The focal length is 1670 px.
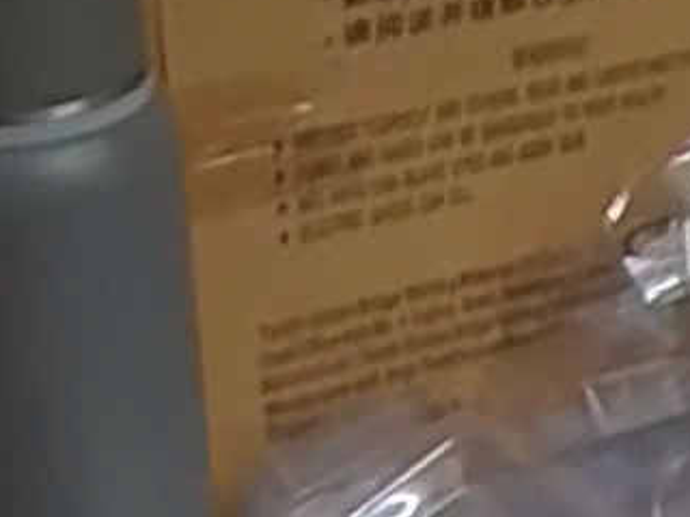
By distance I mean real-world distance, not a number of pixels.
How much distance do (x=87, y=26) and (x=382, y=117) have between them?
13.7 centimetres

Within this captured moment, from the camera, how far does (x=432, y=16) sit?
0.558 meters

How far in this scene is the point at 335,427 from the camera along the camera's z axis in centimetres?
60.7

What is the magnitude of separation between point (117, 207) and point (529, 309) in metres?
0.241

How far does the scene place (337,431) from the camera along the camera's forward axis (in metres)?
0.608

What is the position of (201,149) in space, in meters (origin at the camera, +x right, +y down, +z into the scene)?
(-0.048, -0.036, 0.561)

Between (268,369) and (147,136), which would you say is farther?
(268,369)

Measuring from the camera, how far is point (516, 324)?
24.54 inches

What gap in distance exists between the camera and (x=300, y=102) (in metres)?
0.561

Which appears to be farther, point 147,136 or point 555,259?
point 555,259

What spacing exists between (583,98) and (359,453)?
0.153 metres

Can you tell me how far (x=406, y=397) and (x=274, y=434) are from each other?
0.052 m

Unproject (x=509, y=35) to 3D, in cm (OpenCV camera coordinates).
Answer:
(5.7, -7.7, 57.2)

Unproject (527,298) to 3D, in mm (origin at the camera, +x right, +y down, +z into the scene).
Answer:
(68, 15, 621)

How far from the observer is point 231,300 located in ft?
1.858

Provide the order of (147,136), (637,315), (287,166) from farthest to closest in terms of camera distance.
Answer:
(637,315) → (287,166) → (147,136)

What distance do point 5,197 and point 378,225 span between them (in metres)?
0.192

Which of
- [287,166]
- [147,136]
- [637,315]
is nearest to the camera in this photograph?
[147,136]

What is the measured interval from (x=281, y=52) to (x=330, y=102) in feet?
0.099

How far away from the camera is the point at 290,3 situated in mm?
532

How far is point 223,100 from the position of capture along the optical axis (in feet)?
1.797

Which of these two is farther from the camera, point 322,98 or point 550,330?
point 550,330

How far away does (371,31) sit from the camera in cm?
55.2
